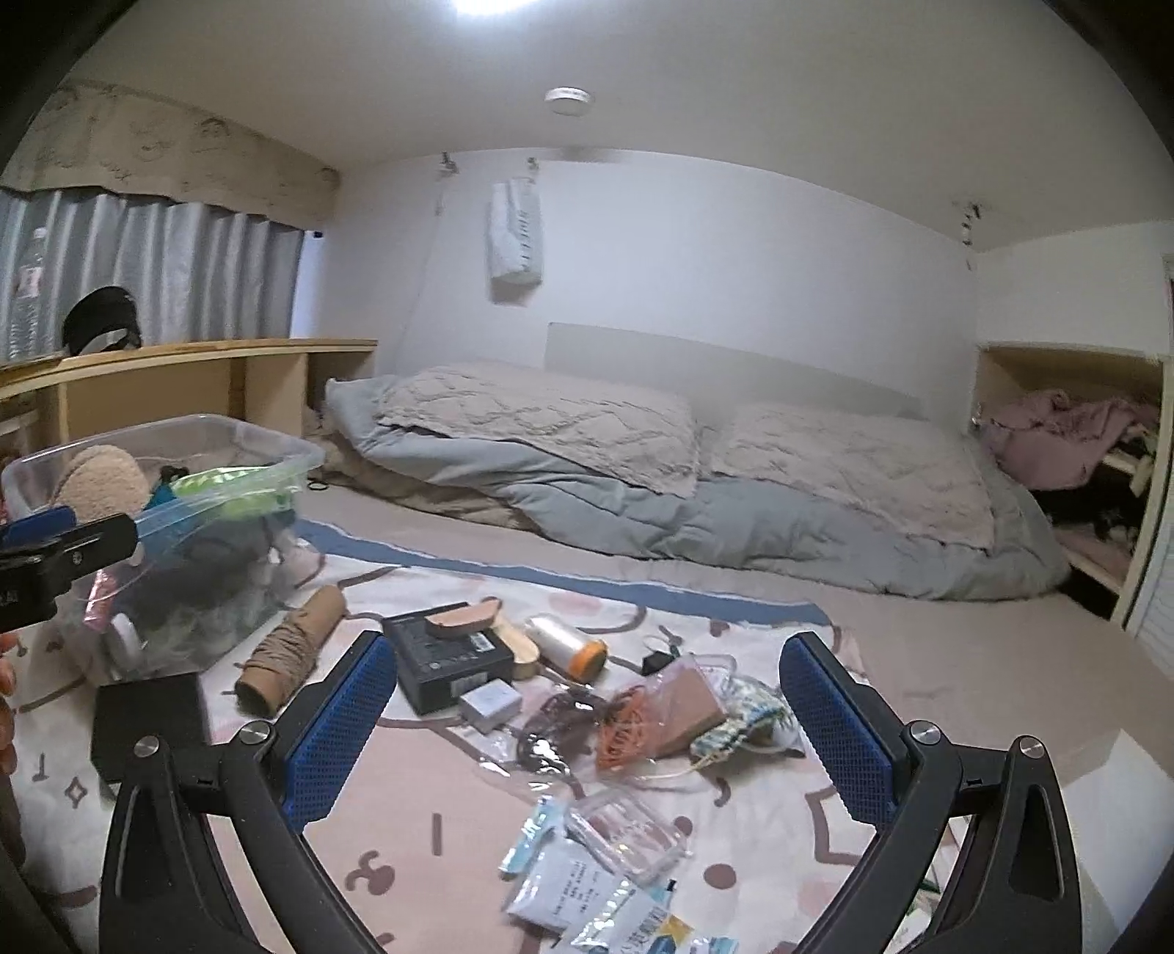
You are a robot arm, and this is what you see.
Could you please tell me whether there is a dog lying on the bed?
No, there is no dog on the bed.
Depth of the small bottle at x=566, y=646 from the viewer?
Approximately 43.2 centimeters
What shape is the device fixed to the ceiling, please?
Round, like a disc
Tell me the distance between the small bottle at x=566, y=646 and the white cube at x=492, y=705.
Approximately 10.3 centimeters
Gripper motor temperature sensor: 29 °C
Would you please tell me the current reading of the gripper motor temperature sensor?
The gripper motor temperature sensor reads 29 °C.
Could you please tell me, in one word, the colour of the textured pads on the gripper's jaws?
Blue
